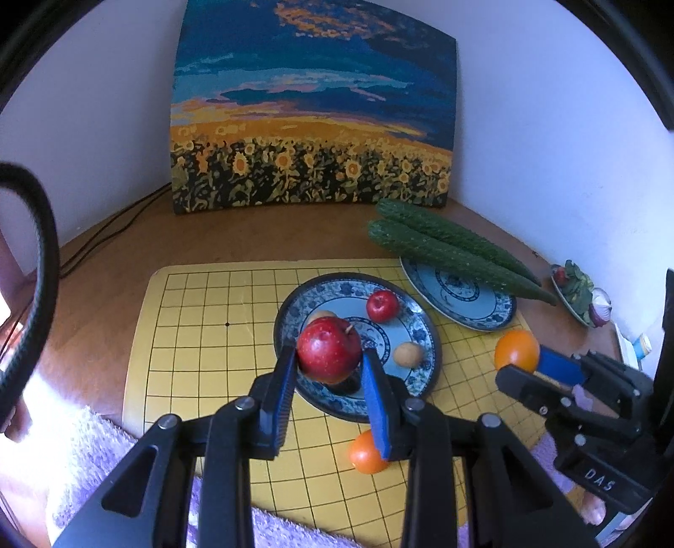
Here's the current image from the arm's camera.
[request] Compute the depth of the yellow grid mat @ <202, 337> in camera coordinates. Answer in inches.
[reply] ~7.9in
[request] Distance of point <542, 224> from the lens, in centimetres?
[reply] ~40.6cm
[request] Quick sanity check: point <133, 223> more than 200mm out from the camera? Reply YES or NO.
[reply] YES
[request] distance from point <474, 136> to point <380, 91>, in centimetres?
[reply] ~24.5cm
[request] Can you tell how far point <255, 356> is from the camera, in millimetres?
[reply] ~200mm
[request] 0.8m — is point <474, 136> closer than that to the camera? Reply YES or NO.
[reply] YES
